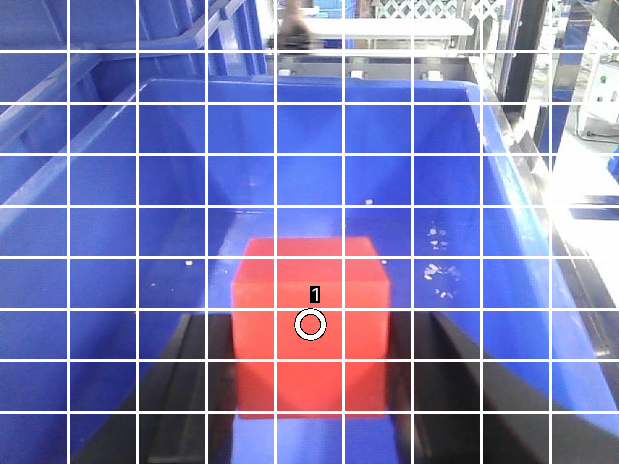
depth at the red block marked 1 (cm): 10
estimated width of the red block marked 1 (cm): 3
